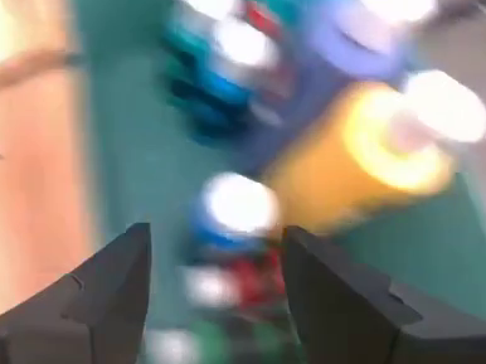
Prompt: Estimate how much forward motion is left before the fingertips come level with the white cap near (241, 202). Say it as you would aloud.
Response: eighty-three millimetres

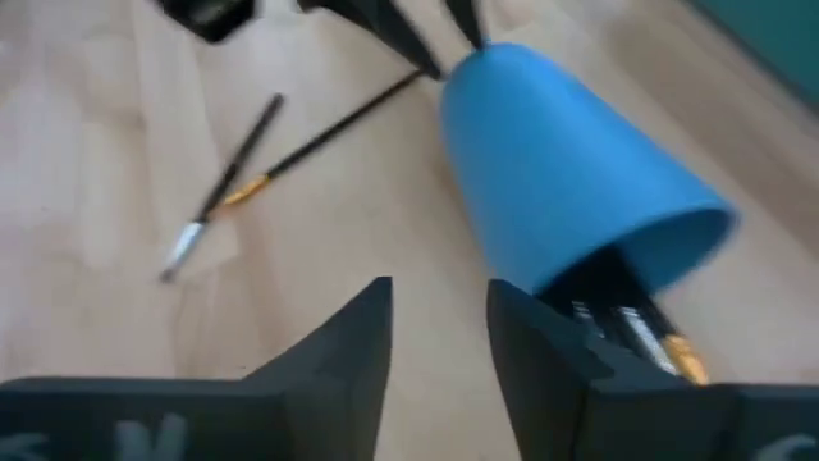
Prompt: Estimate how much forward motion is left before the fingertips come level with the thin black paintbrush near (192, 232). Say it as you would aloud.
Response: one hundred thirty-three millimetres

